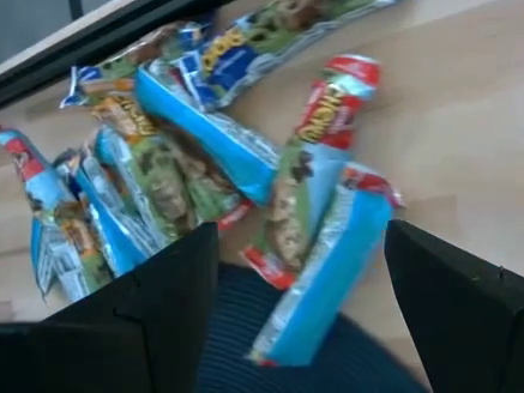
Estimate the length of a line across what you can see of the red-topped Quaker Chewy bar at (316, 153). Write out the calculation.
Physical size ≈ 13.4 cm
Opposite edges: (263, 276), (359, 56)
Size in pixels = √((359 − 263)² + (276 − 56)²) = 240 px
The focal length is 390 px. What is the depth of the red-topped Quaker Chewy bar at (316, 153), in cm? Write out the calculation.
Depth = focal length × physical size ÷ size in pixels = 390 × 13.4 ÷ 240 = 21.8 cm
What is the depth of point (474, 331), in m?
0.069
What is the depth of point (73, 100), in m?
0.286
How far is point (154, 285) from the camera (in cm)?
6.8
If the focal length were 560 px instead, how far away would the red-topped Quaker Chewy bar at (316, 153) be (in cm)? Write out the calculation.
Depth = focal length × physical size ÷ size in pixels = 560 × 13.4 ÷ 240 = 31.3 cm
